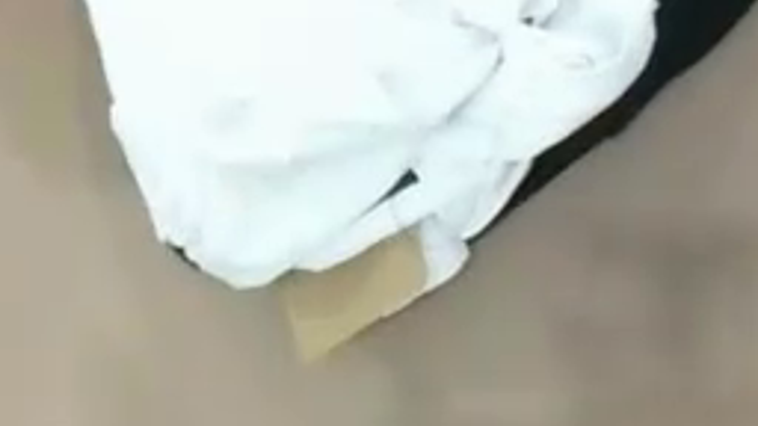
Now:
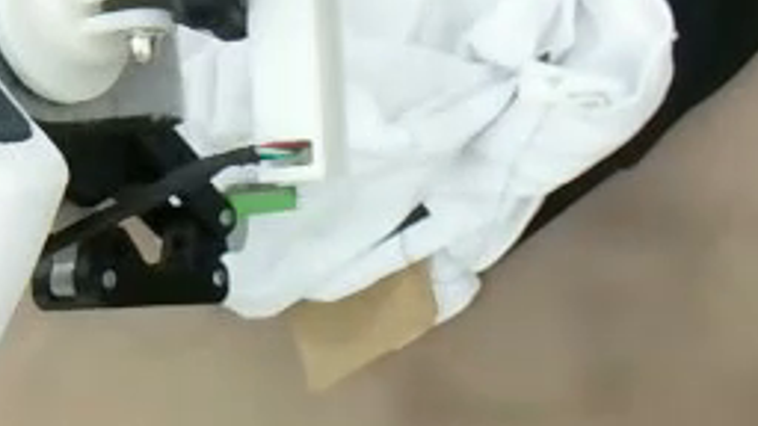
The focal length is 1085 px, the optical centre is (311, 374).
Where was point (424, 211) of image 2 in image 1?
[413, 176]
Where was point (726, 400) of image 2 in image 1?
[715, 366]
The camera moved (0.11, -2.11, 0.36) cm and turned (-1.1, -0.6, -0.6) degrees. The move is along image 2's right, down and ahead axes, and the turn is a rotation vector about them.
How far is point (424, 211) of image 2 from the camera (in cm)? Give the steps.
In image 1: (413, 176)
Lens distortion: small
With the camera's turn undone = (413, 176) rotated by (1.1, 0.6, 0.6) degrees = (427, 155)
Shift in y = 155 - 211 = -56 px
Pixels from centre = 155 - 374 = -219 px
Depth = (focal length * move down - pixels from centre * move ahead) / shift = (1085 * (-2.11) - (-219) * 0.36) / (-56) = (-2289.35 - (-78.84)) / (-56) = -2210.51 / (-56) = 39.5 cm
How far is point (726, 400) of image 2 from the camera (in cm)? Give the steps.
In image 1: (715, 366)
Lens distortion: too large to triangulate
Estimated depth ~ 42.6 cm
